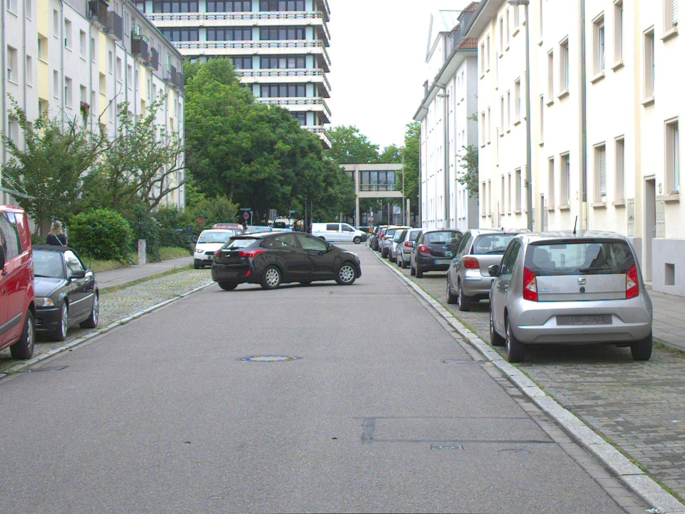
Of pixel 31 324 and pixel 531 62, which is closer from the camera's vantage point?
pixel 31 324

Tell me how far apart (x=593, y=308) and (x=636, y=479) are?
23.9ft

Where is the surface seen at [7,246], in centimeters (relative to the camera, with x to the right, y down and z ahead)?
(-356, -11, 1561)

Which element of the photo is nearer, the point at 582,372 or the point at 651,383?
the point at 651,383

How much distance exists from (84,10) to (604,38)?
3975 cm

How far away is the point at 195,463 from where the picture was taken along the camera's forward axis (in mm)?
9573

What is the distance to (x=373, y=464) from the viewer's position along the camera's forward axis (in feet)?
31.3

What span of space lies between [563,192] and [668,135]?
551 inches

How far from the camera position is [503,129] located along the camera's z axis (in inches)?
2485

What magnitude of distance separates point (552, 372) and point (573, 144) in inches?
991

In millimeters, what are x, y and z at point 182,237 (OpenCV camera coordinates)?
(-8344, -1037, 76609)

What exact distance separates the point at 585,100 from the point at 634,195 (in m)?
5.61

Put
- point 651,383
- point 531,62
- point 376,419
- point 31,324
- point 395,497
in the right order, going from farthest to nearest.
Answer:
point 531,62 → point 31,324 → point 651,383 → point 376,419 → point 395,497

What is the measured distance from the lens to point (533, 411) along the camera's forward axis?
1247 centimetres

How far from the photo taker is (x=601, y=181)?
36.9m

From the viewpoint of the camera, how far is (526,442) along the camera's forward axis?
1050 cm

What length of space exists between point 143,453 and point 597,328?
7.28 meters

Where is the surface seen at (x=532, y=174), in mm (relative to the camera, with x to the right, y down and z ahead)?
(6657, -2860, 51269)

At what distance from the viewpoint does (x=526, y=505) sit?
8.15m

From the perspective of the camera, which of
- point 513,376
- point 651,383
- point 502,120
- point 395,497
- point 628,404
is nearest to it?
point 395,497

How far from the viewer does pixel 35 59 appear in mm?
60151

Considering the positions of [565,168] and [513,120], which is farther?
[513,120]

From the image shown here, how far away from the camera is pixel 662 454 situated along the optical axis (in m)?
9.86
